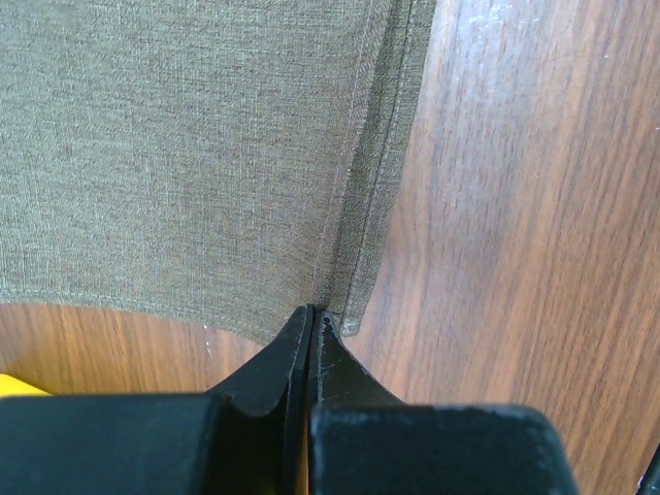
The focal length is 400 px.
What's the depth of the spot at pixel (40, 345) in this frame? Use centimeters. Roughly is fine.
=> 22 centimeters
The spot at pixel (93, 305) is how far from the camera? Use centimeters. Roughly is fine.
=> 20 centimeters
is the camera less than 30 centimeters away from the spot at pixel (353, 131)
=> yes
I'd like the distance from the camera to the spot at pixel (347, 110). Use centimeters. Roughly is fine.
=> 16 centimeters
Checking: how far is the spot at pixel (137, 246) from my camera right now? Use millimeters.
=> 186 millimeters
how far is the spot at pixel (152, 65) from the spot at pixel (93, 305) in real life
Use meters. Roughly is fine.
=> 0.12 meters
